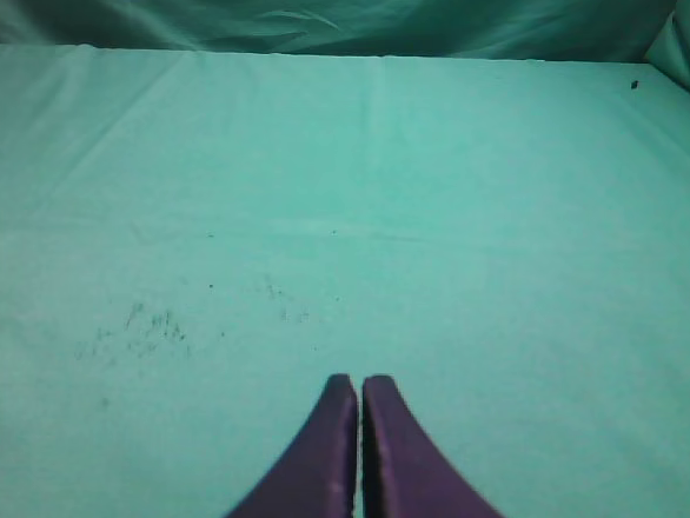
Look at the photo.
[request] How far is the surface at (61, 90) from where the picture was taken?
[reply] 610 millimeters
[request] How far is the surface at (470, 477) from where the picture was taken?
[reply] 254 millimeters
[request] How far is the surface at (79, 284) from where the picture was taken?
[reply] 362 millimeters
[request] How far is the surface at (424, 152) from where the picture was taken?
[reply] 488 millimeters
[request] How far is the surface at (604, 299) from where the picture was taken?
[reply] 340 millimeters
